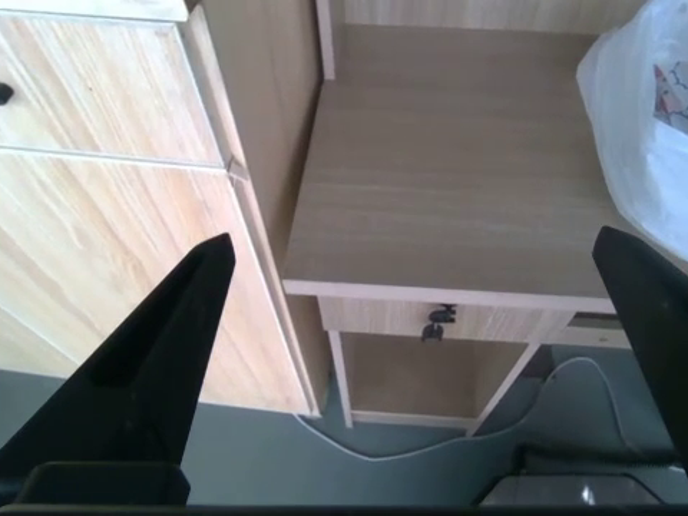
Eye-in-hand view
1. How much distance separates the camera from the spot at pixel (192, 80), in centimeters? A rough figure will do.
around 34 cm
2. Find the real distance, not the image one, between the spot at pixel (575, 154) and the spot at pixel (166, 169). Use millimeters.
around 451 mm
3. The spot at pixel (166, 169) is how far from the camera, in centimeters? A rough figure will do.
around 42 cm
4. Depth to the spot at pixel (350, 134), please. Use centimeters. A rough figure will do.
around 59 cm
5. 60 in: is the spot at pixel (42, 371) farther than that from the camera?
no
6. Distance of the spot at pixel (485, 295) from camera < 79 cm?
yes
